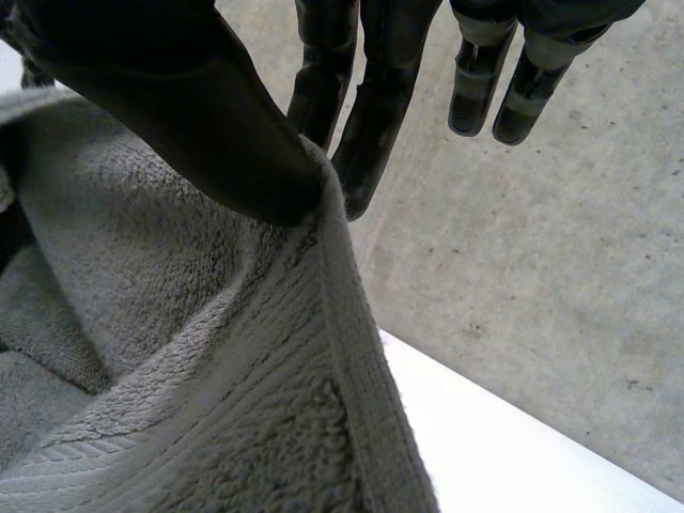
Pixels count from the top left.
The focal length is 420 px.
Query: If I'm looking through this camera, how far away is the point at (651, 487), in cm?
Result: 52.5 cm.
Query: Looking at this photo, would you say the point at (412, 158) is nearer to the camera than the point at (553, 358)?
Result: No.
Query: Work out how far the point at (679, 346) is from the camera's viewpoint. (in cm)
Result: 51.7 cm.
